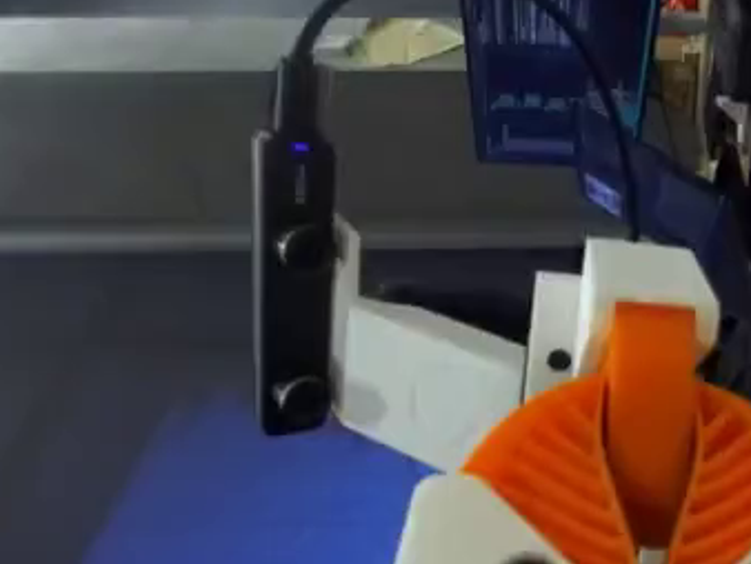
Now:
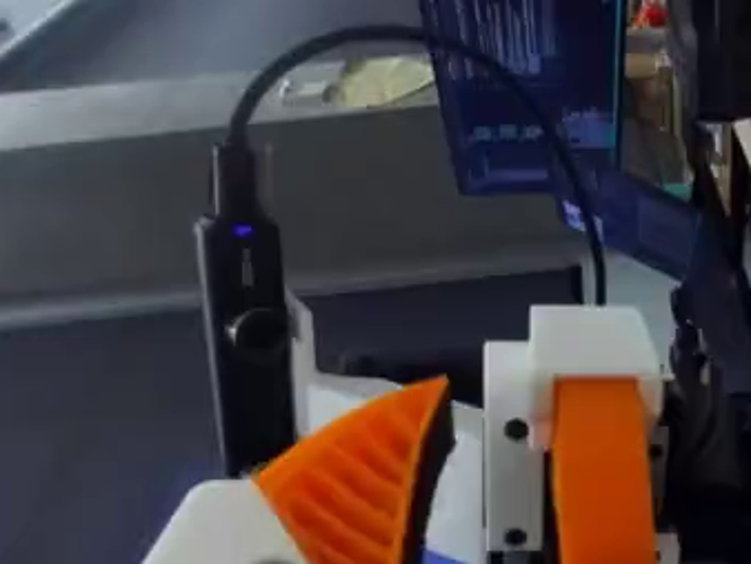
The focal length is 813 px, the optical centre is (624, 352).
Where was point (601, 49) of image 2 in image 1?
[633, 27]
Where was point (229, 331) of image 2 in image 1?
[278, 247]
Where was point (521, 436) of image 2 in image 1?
[563, 366]
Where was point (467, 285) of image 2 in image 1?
[472, 253]
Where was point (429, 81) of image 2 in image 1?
[457, 44]
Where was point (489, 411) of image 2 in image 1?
[535, 342]
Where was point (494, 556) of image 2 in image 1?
hidden
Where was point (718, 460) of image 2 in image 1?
hidden
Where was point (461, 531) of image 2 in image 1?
hidden
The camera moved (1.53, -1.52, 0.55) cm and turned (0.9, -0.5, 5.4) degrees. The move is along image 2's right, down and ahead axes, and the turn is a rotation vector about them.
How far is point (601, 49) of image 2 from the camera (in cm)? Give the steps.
Same point in image 1: (633, 27)
Lens distortion: small
Without the rotation = (633, 27) rotated by (-0.9, 0.5, -5.4) degrees = (610, 42)
Disparity in x = 610 - 601 = 9 px, too small to triangulate
Estimated depth ≈ 144.9 cm
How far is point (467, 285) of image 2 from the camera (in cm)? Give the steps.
Same point in image 1: (472, 253)
Lens distortion: small
Without the rotation = (472, 253) rotated by (-0.9, 0.5, -5.4) degrees = (472, 280)
Disparity in x = 472 - 467 = 5 px, too small to triangulate
Estimated depth ≈ 293.5 cm
